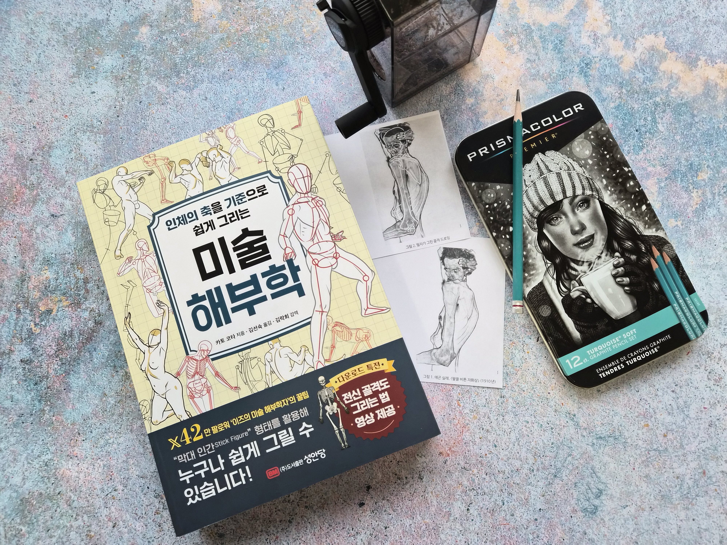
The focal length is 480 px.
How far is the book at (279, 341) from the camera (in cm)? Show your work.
Endpoints: (175, 143), (310, 485)
Physical size ≈ 26.2 cm
Apparent size = √((310 − 175)² + (485 − 143)²) = 368 px
Depth = focal length × physical size / apparent size = 480 × 26.2 / 368 = 34.2 cm
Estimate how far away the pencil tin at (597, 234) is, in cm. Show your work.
Endpoints: (522, 111), (651, 361)
Physical size ≈ 20.0 cm
Apparent size = √((651 − 522)² + (361 − 111)²) = 281 px
Depth = focal length × physical size / apparent size = 480 × 20.0 / 281 = 34.2 cm
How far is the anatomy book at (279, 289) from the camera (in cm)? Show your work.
Endpoints: (175, 143), (310, 485)
Physical size ≈ 26.2 cm
Apparent size = √((310 − 175)² + (485 − 143)²) = 368 px
Depth = focal length × physical size / apparent size = 480 × 26.2 / 368 = 34.2 cm
